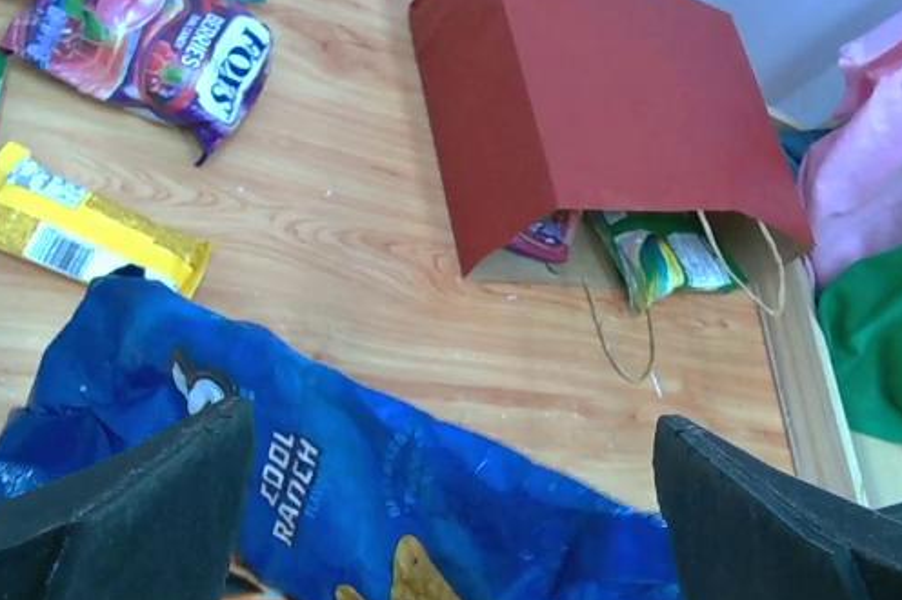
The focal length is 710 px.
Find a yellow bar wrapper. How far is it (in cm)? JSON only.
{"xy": [33, 213], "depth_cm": 38.7}
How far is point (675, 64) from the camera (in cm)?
59.7
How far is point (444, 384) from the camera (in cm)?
50.8
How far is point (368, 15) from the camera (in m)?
0.609
